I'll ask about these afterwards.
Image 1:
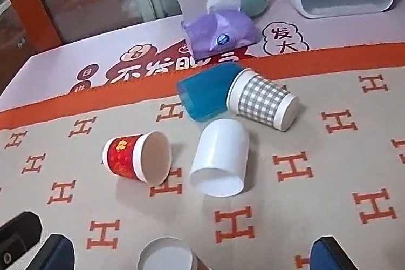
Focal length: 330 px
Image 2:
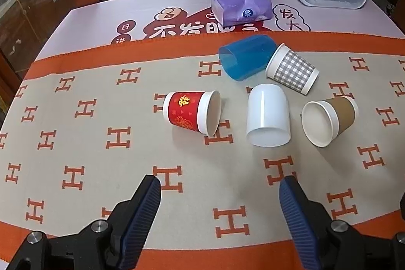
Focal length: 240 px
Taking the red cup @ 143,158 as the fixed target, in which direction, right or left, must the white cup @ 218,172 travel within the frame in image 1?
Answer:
left
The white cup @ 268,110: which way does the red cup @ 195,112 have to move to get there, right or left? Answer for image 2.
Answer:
right
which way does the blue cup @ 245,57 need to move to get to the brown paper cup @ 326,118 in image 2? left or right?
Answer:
right
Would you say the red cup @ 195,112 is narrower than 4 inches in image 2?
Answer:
yep
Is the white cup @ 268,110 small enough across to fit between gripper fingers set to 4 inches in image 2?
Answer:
yep
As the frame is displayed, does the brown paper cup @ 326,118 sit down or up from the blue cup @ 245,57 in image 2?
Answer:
down
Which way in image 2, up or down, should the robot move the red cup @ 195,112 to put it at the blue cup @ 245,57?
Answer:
up
